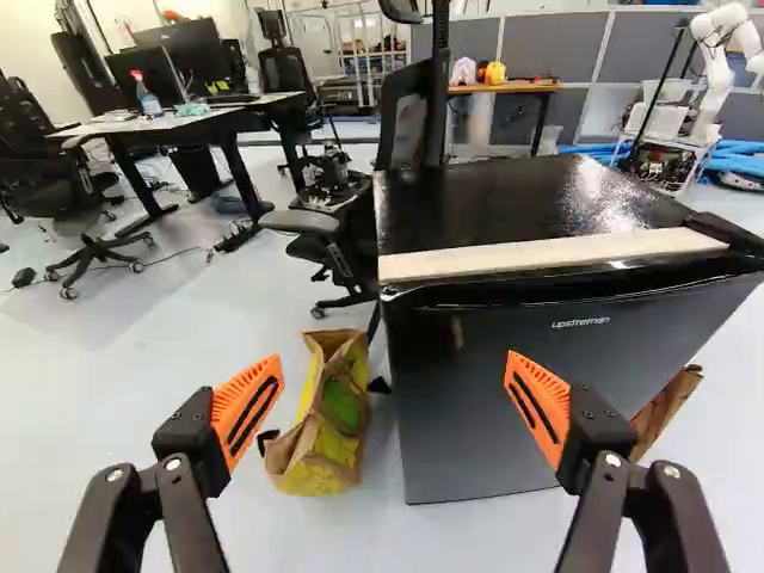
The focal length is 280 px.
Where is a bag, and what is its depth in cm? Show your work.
Pixel: (324, 430)
Edges: (304, 495), (333, 330)
Apparent size = sqrt((333 - 304)^2 + (495 - 330)^2) = 168 px
Real size ≈ 47.2 cm
Distance = focal length * real size / apparent size = 280 * 47.2 / 168 = 78.7 cm
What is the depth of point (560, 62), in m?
2.399
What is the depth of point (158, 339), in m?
1.373
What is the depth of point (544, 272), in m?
0.311
